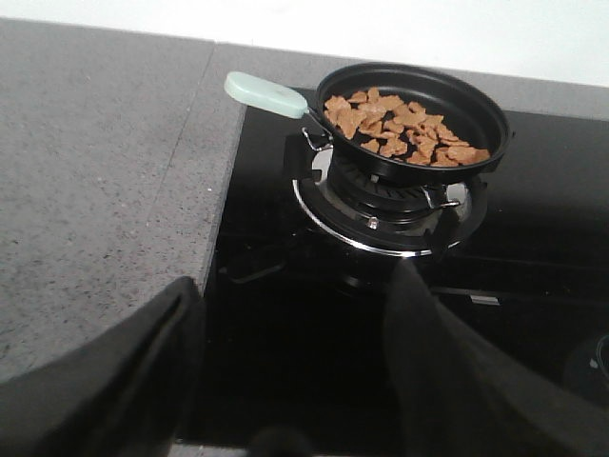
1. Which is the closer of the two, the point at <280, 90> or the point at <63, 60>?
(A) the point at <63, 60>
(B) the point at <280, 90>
(B)
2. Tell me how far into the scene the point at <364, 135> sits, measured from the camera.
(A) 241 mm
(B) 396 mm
(B)
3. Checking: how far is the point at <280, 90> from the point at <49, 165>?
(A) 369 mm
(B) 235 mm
(B)
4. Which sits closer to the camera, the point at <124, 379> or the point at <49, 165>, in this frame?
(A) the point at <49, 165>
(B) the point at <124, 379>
(B)
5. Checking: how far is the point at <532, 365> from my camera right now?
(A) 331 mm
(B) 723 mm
(A)
